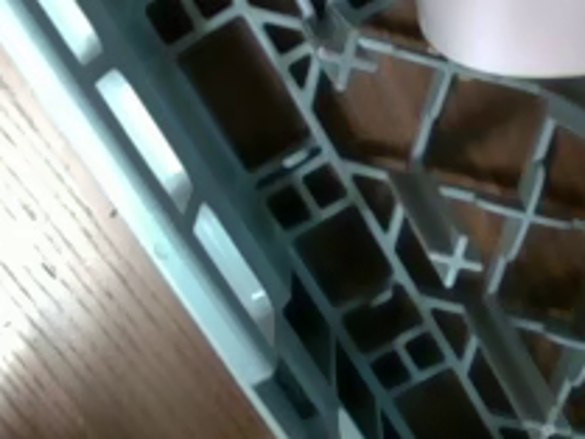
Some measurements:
Input: Let me know the depth of the point at (328, 320). Answer in meters. Number only.
Output: 0.297
Input: Of the point at (564, 392) and the point at (418, 199), which sits deeper in the scene?
Output: point at (564, 392)
Input: what depth is the point at (261, 20) at
Answer in meters. Number only.
Output: 0.272
